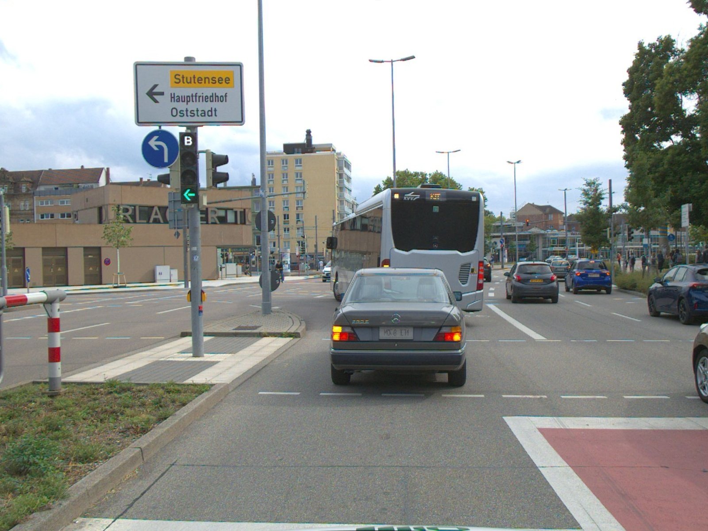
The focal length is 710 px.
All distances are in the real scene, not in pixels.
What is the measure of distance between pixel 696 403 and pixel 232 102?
7.85 m

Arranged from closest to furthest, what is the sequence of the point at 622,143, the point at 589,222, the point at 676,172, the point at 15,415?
1. the point at 15,415
2. the point at 676,172
3. the point at 589,222
4. the point at 622,143

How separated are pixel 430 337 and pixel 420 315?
10.2 inches

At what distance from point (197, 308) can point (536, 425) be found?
1859 cm

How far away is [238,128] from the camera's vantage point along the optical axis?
535 inches

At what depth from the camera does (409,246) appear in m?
16.6

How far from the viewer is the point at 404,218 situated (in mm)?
16506

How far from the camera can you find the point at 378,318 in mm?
7826

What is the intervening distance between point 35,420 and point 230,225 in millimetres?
57900

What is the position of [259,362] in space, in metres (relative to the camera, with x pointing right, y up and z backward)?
(-1.46, -1.42, -11.11)

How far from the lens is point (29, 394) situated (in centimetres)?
791

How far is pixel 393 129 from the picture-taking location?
131ft

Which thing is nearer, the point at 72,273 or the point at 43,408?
the point at 43,408

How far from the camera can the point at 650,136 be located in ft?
154

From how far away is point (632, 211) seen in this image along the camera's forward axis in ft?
102

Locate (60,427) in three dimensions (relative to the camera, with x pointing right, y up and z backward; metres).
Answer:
(-2.50, -1.32, -6.18)

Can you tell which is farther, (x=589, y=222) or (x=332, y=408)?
(x=589, y=222)

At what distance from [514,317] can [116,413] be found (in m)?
14.1

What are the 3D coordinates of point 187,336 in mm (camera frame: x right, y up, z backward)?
(-3369, -1382, -14626)

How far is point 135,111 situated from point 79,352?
14.1ft

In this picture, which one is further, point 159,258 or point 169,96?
point 159,258

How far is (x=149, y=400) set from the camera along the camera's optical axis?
305 inches

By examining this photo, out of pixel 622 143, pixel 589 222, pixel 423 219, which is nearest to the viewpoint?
pixel 423 219
